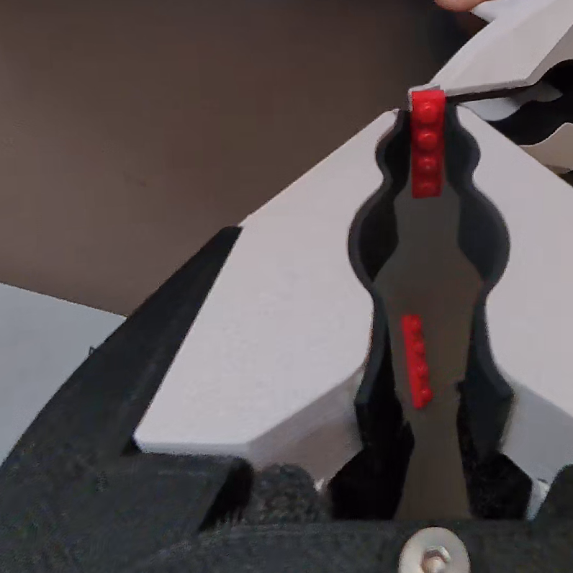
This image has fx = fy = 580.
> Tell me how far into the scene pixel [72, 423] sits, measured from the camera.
79 millimeters
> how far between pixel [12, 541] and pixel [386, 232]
64 millimeters
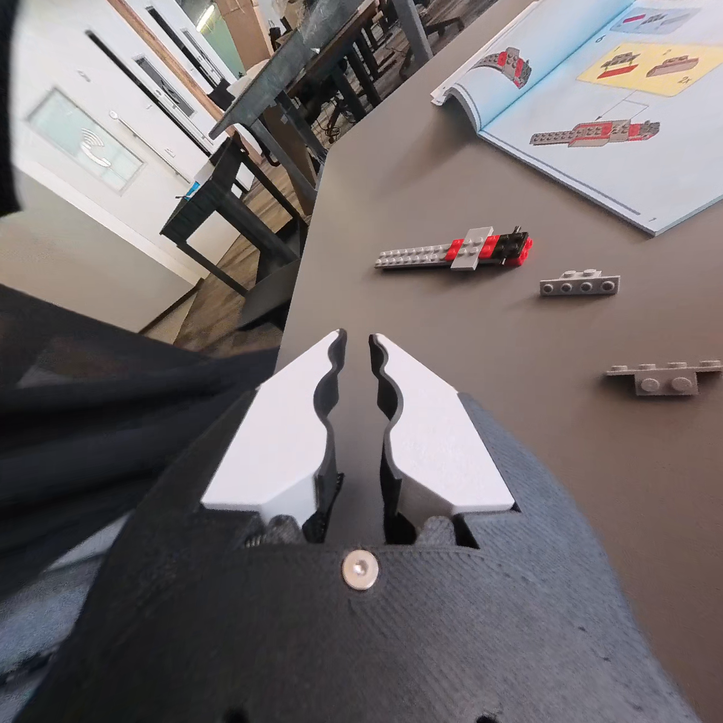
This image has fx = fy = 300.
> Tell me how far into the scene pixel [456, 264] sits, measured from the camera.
198 millimeters
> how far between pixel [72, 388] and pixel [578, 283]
316 millimeters
